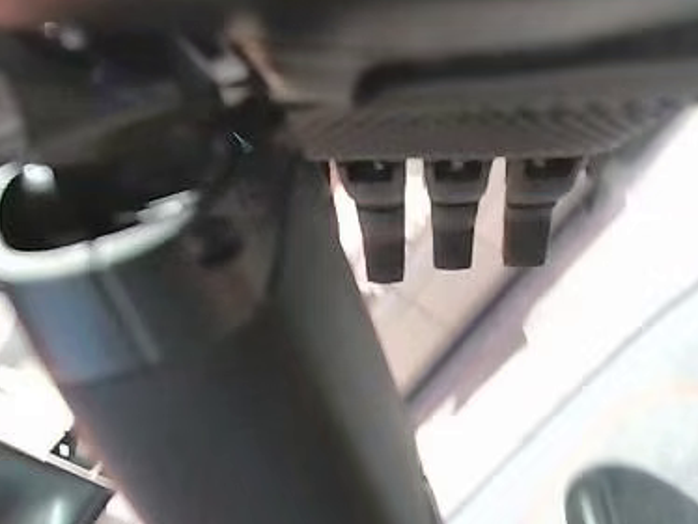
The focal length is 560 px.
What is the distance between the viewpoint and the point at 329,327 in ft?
0.21

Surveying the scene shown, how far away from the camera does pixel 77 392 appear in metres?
0.06

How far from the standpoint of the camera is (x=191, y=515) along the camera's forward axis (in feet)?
0.22

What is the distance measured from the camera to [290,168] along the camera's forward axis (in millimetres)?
61

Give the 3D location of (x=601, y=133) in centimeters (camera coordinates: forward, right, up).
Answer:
(6.3, 2.9, 1.5)

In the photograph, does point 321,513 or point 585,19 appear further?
point 321,513

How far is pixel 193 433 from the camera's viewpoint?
59 mm

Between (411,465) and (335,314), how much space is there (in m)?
0.03

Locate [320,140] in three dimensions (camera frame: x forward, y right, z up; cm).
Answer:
(6.4, -0.3, 1.3)

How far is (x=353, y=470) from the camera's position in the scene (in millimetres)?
69

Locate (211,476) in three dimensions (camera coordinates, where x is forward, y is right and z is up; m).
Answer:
(0.063, -0.015, -0.024)

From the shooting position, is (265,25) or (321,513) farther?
(321,513)

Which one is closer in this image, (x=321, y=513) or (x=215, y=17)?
(x=215, y=17)

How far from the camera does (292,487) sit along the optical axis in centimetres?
6.6

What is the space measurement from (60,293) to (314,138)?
3.0 cm

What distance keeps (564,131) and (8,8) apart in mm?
53

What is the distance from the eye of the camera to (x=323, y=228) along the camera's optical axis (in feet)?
0.22

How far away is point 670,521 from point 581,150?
0.21 metres

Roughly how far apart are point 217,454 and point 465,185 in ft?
0.28

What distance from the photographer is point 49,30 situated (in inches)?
2.01
